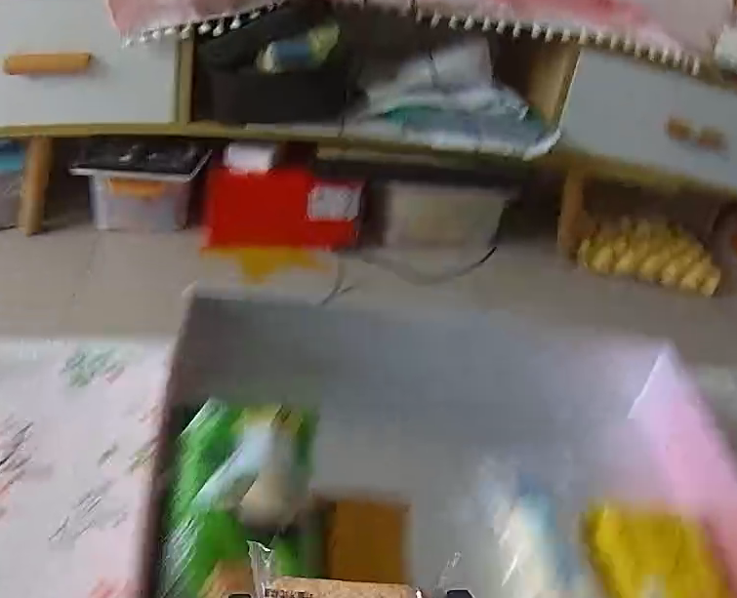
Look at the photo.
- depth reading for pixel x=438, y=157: 103.4 centimetres
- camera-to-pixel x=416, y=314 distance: 34.3 centimetres
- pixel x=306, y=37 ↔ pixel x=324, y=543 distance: 76.8 centimetres
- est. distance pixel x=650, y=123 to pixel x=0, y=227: 99.9 centimetres
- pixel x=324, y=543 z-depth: 24.7 centimetres
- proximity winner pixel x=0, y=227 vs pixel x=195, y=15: Pixel x=195, y=15
